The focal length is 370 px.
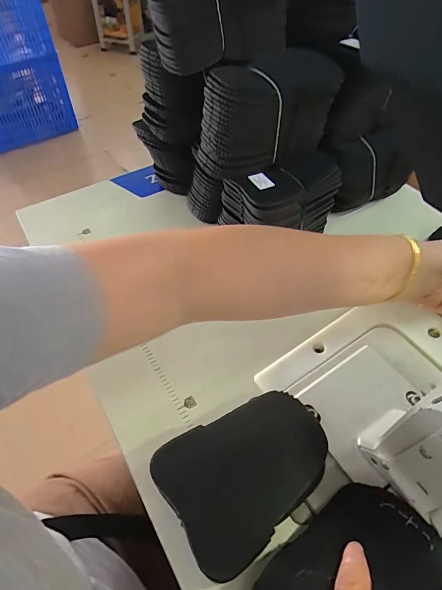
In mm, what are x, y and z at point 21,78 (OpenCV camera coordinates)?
(-1021, -1109, 1899)

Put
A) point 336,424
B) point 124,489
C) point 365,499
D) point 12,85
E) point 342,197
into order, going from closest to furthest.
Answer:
point 365,499, point 336,424, point 124,489, point 342,197, point 12,85

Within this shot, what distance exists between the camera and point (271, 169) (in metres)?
0.438

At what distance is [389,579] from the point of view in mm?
237

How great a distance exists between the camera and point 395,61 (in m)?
0.371

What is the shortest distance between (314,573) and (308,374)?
166mm

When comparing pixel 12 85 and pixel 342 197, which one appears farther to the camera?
pixel 12 85

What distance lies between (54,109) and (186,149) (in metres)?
2.105

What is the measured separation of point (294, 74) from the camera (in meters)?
0.384

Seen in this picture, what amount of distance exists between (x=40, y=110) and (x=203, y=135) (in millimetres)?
2183

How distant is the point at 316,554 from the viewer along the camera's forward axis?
0.253 m

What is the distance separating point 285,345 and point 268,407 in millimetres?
95

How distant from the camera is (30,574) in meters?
0.168

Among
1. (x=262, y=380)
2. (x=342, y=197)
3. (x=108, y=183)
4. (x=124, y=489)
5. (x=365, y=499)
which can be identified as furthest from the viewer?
(x=108, y=183)

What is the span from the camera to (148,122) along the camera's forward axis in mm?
481

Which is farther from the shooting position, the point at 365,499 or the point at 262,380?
the point at 262,380

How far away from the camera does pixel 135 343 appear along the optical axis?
0.284 meters

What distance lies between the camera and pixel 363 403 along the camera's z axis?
34.0cm

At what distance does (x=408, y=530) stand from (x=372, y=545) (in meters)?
0.032

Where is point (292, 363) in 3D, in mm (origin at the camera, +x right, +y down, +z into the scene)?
(74, 70, 381)

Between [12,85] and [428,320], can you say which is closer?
[428,320]

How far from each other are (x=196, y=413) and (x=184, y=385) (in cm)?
3.0

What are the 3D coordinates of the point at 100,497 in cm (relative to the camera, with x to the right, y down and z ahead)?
(-13.9, 23.2, 42.6)
